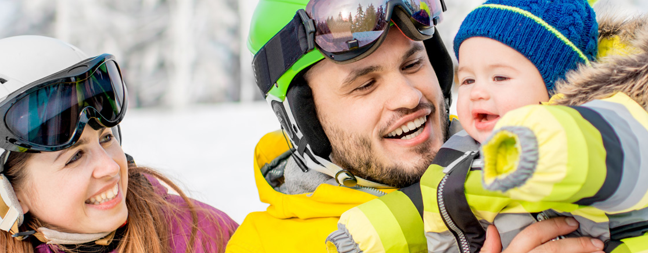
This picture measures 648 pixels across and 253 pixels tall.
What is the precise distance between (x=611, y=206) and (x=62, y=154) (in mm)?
2140

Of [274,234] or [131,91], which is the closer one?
[274,234]

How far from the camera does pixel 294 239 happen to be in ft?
8.02

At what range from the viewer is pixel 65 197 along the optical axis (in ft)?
8.57

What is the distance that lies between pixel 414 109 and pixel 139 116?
20331 mm

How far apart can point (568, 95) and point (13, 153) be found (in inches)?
86.2

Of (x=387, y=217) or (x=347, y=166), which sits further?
(x=347, y=166)

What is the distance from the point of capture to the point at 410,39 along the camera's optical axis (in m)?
2.56

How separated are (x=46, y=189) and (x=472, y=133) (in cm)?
175

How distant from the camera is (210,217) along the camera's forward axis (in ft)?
10.2

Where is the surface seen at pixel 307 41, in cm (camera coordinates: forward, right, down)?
(256, -7, -35)

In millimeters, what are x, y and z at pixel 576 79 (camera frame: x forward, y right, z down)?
(1783, 757, -141)

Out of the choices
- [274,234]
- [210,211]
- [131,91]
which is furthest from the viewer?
[131,91]

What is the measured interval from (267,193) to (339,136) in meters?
0.39

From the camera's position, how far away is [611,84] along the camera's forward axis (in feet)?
5.48

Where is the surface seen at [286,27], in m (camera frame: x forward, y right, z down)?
(2.64, -0.15, -0.42)

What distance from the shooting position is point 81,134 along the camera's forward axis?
2.66 meters

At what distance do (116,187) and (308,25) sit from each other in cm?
110

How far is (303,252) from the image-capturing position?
2.37 metres

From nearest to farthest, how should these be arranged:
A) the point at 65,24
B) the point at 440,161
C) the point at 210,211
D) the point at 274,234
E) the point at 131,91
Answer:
the point at 440,161, the point at 274,234, the point at 210,211, the point at 65,24, the point at 131,91

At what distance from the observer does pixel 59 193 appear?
2622mm

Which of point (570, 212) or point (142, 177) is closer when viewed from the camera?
point (570, 212)

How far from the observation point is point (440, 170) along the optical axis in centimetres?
196
